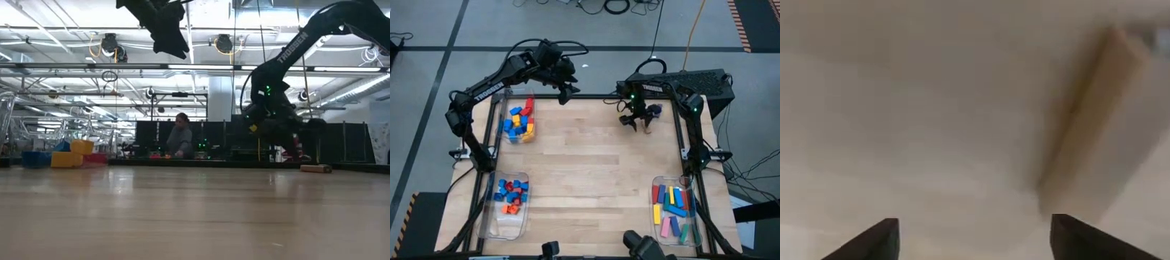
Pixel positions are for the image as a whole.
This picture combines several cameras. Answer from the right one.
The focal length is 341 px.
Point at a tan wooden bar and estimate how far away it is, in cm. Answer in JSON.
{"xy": [1120, 115], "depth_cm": 9.6}
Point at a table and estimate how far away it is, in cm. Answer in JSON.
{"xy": [817, 115], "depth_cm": 10.8}
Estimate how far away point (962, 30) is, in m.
0.087
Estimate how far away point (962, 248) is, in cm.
18.4
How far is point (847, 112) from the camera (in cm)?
10.8
